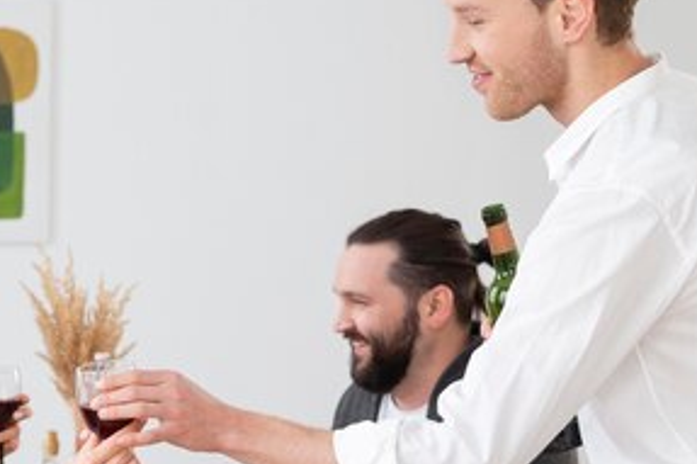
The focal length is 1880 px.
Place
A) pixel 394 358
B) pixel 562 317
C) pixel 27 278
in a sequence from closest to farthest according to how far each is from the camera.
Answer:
1. pixel 562 317
2. pixel 394 358
3. pixel 27 278

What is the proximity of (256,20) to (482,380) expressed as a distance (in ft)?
12.2

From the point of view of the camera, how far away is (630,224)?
6.77ft

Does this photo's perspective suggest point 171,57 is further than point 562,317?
Yes

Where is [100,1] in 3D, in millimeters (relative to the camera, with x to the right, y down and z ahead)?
(-741, -690, 5627)

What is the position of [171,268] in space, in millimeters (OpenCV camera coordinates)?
(-534, 109, 5649)

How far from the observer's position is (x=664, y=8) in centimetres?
592

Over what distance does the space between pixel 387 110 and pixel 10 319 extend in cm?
131

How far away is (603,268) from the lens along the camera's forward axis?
2.05 meters

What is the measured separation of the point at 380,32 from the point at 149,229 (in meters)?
0.93

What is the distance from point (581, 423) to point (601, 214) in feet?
1.03

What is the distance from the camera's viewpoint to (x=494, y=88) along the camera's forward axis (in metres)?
2.30

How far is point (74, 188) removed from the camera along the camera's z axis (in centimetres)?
562

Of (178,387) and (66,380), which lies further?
(66,380)

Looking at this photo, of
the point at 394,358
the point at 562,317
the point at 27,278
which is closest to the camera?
the point at 562,317

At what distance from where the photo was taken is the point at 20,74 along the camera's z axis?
5.56 meters

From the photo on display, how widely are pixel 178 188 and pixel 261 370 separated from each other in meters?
0.60

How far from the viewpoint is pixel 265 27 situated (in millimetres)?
5712

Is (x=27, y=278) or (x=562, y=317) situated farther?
(x=27, y=278)

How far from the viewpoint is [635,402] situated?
7.00 feet

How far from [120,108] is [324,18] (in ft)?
2.23

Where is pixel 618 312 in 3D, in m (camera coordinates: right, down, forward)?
(0.29, 0.09, 2.06)

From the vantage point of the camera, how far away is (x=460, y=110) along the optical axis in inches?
229
